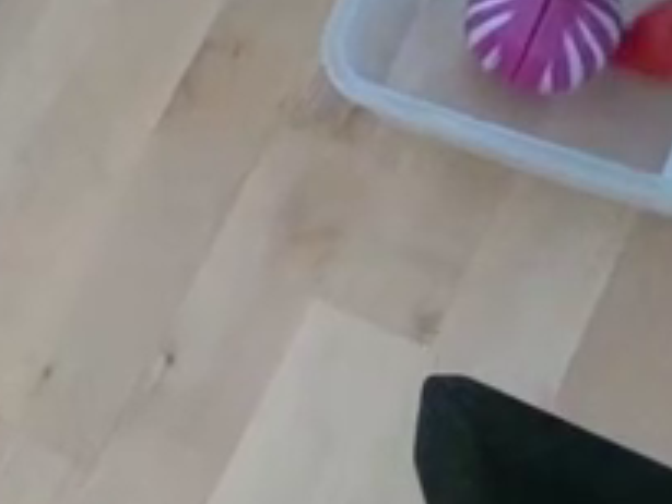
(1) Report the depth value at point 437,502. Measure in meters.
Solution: The depth of point 437,502 is 0.108 m.
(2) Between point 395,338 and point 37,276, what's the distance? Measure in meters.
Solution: The distance of point 395,338 from point 37,276 is about 0.149 m.
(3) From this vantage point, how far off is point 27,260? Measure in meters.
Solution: The range from the camera to point 27,260 is 0.443 m.
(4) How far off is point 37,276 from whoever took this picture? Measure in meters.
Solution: From the viewpoint of this photo, point 37,276 is 0.440 m away.
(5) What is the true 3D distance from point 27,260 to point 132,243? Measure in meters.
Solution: The distance from point 27,260 to point 132,243 is 0.047 m.
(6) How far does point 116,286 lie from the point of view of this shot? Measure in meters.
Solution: From the lens, point 116,286 is about 0.438 m away.
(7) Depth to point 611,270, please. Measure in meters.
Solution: Measured from the camera, point 611,270 is 0.433 m away.
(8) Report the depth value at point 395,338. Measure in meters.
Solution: Along the camera's viewing axis, point 395,338 is 0.428 m out.
